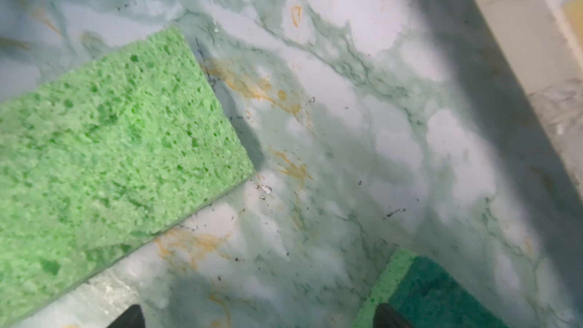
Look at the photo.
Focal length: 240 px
(1) If a loop walks image rows from top to bottom, which of the dark green sponge at (437, 317) or the light green sponge at (71, 177) does it hit last?
Solution: the dark green sponge
(2) Shifting my gaze from the light green sponge at (71, 177) to the dark green sponge at (437, 317) in this shot, do my eyes move left or right?
Solution: right
(3) If the light green sponge at (71, 177) is to end up where the dark green sponge at (437, 317) is now, must it go left or right in the camera view?
Solution: right
